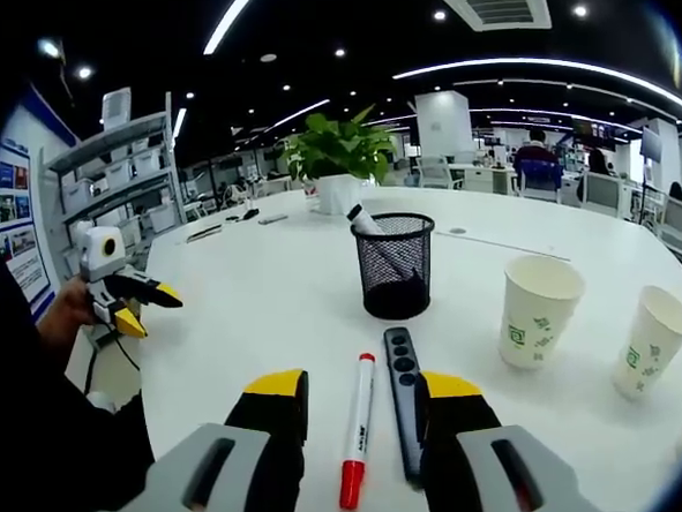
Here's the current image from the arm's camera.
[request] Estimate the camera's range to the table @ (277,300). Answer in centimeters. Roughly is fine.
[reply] 33 centimeters.
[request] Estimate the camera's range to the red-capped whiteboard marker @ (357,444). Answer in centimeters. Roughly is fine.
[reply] 12 centimeters.
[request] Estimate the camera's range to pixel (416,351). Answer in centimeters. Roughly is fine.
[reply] 21 centimeters.
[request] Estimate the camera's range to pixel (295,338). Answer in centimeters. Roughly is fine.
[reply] 25 centimeters.
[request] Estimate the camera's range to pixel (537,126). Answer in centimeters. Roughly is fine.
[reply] 397 centimeters.
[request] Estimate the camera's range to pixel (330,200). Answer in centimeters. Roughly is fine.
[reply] 75 centimeters.
